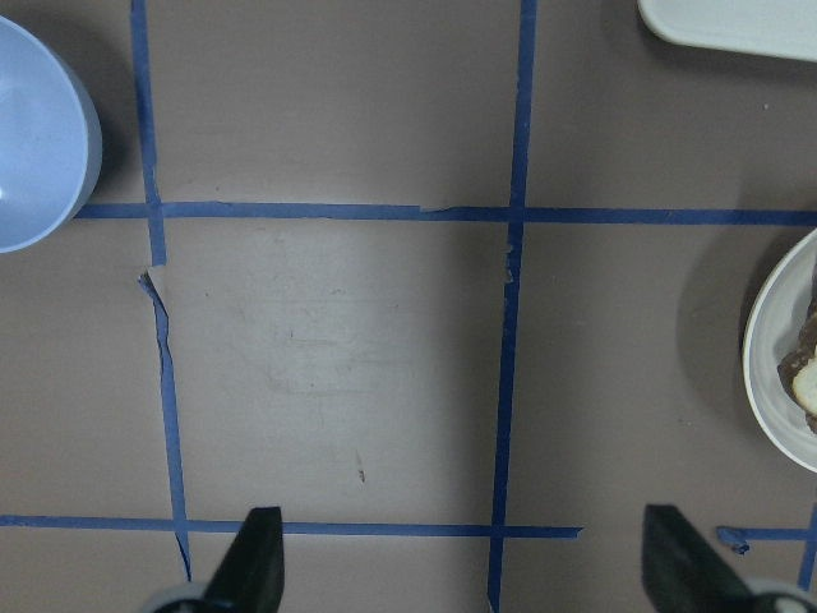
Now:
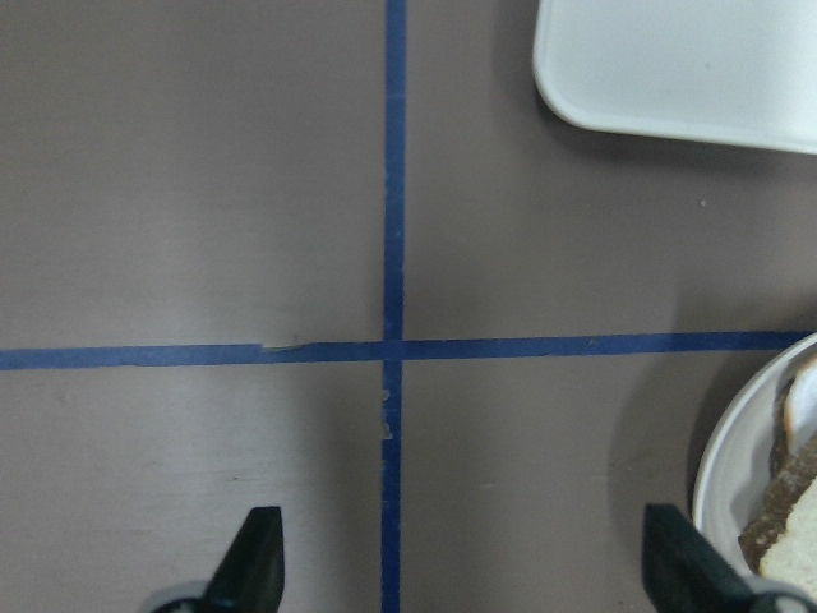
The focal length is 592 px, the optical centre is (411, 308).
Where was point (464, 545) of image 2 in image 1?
[561, 368]
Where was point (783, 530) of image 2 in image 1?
[812, 356]
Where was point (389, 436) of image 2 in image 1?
[511, 280]
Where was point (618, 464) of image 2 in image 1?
[685, 311]
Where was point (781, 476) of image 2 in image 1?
[814, 317]
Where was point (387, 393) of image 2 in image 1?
[510, 247]
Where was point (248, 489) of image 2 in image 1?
[405, 315]
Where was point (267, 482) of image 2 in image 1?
[418, 310]
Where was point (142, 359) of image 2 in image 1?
[335, 214]
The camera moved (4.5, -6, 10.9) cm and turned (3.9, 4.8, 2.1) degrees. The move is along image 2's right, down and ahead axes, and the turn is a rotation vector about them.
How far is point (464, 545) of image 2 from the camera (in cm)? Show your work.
In image 1: (561, 368)
Lens distortion: small
With the camera's turn undone = (561, 368) rotated by (-3.9, -4.8, -2.1) degrees = (513, 403)
Parallax in y = 403 - 545 = -142 px
Pixels from centre = 403 - 308 = 95 px
Depth = (focal length * move down - pixels from centre * move ahead) / parallax = (592 * (-6) - 95 * 10.9) / (-142) = (-3552 - 1035.5) / (-142) = -4587.5 / (-142) = 32.3 cm
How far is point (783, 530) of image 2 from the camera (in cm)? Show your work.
In image 1: (812, 356)
Lens distortion: small
With the camera's turn undone = (812, 356) rotated by (-3.9, -4.8, -2.1) degrees = (748, 380)
Parallax in y = 380 - 530 = -150 px
Pixels from centre = 380 - 308 = 72 px
Depth = (focal length * move down - pixels from centre * move ahead) / parallax = (592 * (-6) - 72 * 10.9) / (-150) = (-3552 - 784.8) / (-150) = -4336.8 / (-150) = 28.9 cm
